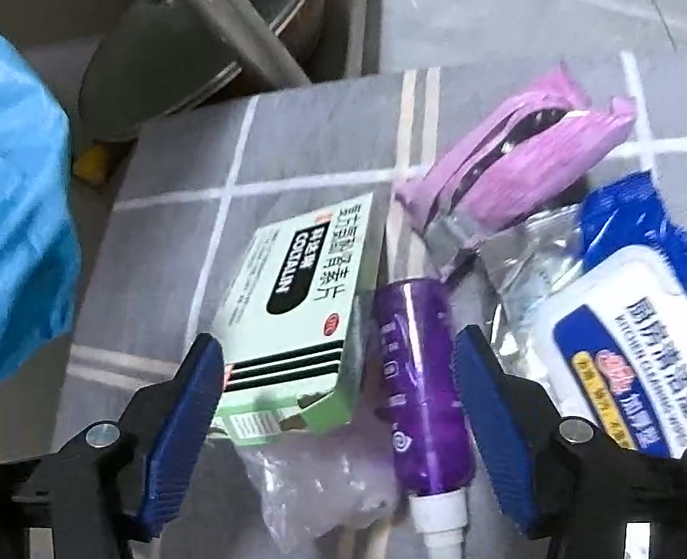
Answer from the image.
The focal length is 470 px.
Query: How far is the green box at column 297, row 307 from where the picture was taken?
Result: approximately 0.180 m
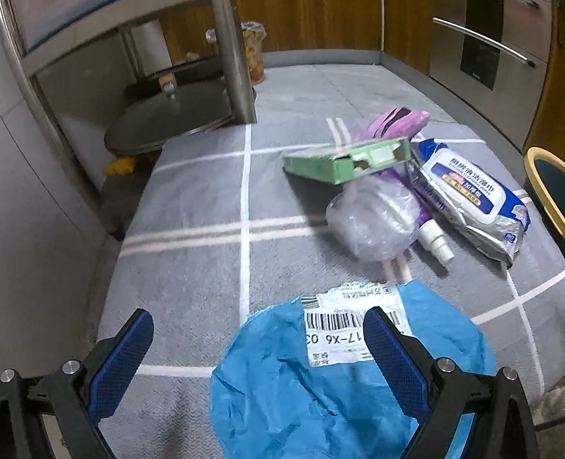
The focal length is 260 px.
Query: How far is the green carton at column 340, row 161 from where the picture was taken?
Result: approximately 0.165 m
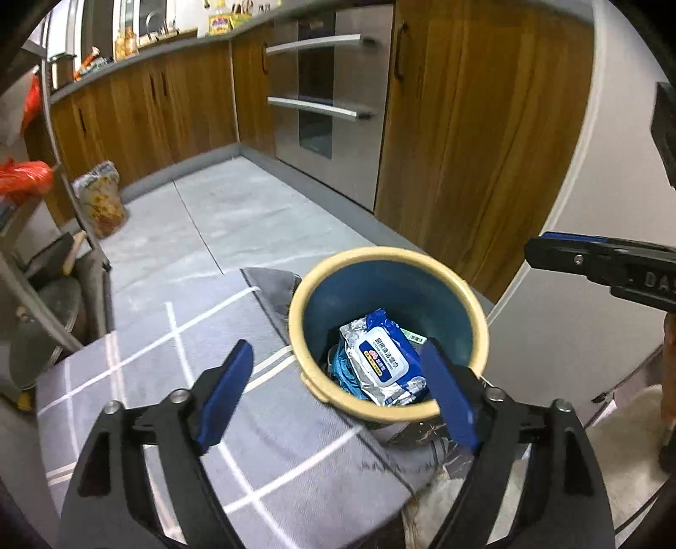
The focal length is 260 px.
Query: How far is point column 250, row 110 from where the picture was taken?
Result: approximately 1.036 m
